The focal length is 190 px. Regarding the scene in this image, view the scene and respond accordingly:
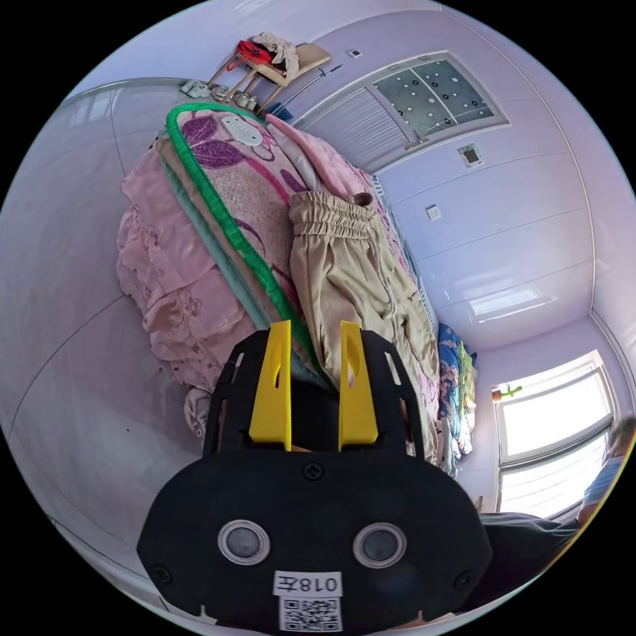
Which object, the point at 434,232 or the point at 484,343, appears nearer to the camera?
the point at 434,232

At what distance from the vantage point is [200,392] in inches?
21.03

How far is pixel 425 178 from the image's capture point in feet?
3.780

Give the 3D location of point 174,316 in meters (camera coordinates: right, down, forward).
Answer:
(-0.272, -0.004, 0.303)

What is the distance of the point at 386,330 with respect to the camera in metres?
0.399

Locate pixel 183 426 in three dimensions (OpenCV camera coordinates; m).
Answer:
(-0.450, 0.359, 0.481)

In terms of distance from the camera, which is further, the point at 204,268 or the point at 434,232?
the point at 434,232

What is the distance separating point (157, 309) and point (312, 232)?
31.5cm

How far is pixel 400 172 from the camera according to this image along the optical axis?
3.982 ft

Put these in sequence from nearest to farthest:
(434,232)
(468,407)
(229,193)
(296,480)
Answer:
(296,480) < (229,193) < (468,407) < (434,232)

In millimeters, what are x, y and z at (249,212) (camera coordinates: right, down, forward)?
(-75, -116, 184)

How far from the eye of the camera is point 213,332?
0.832ft

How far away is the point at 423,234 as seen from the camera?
1.410m

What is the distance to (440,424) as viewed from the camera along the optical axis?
82.6 centimetres

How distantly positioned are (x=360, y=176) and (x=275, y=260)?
84.1 centimetres

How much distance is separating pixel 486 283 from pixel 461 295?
275mm

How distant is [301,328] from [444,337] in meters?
1.766

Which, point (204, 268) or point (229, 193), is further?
point (204, 268)

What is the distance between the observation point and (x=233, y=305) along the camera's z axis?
9.08 inches

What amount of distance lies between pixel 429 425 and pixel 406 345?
0.430m

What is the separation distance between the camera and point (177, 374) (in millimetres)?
516

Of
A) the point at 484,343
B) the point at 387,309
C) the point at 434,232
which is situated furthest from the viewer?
the point at 484,343
